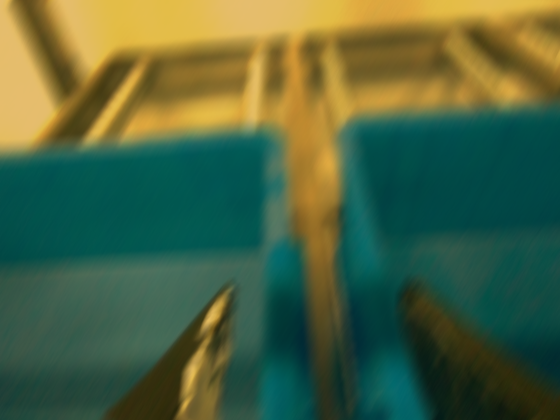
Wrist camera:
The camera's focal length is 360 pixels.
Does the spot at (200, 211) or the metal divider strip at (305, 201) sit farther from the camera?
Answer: The metal divider strip at (305, 201)
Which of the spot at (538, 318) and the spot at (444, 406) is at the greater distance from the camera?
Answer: The spot at (538, 318)
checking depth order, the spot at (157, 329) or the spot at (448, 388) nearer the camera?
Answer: The spot at (448, 388)
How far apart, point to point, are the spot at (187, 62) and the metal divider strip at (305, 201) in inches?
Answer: About 25 in
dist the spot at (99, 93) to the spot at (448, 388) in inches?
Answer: About 36 in
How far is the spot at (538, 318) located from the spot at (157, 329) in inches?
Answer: About 15 in
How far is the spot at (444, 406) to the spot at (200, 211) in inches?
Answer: About 12 in
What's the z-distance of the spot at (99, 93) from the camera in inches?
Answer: About 32 in
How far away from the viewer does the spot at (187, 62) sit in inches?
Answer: About 35 in
